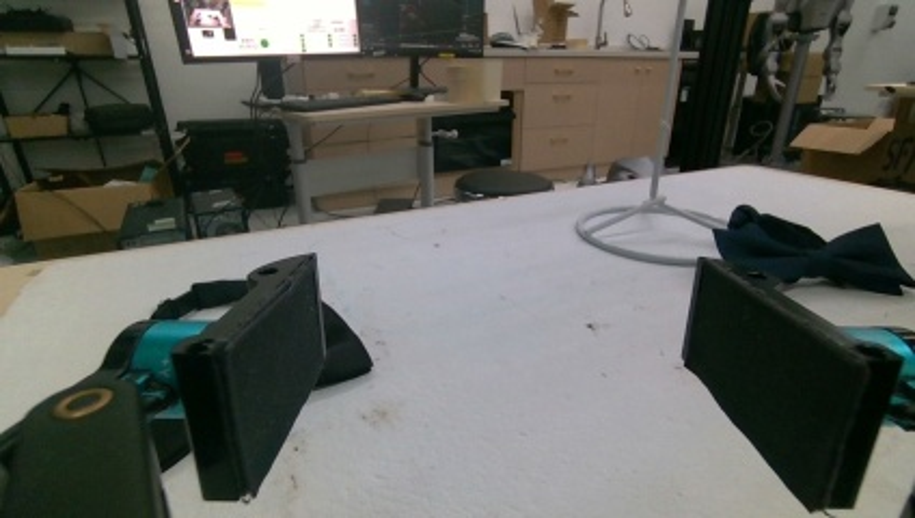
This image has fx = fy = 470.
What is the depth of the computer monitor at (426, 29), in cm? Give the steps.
Actual size ≈ 50.5 cm
Endpoints: (359, 29), (484, 29)
Apparent size = 484 - 359 = 125 px
Depth = focal length · actual size / apparent size = 470 · 50.5 / 125 = 189.9 cm
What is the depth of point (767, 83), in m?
2.929
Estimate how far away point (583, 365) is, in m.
0.224
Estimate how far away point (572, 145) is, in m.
3.048
